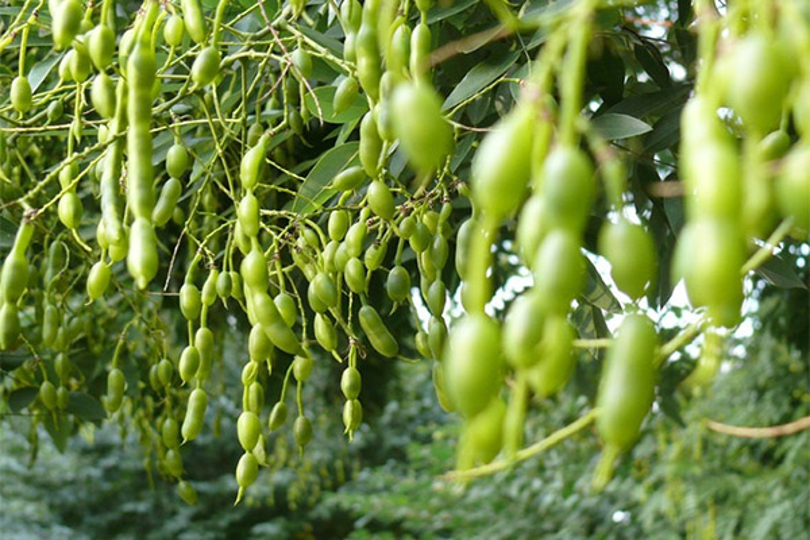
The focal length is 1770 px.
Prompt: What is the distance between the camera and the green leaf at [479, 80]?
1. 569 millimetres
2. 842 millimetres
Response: 1.

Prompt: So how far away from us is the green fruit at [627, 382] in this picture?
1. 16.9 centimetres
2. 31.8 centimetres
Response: 2.

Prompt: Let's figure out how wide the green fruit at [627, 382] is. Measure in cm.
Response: 1.0 centimetres

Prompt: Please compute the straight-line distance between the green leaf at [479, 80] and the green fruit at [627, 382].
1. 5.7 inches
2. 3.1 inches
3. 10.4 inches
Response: 3.

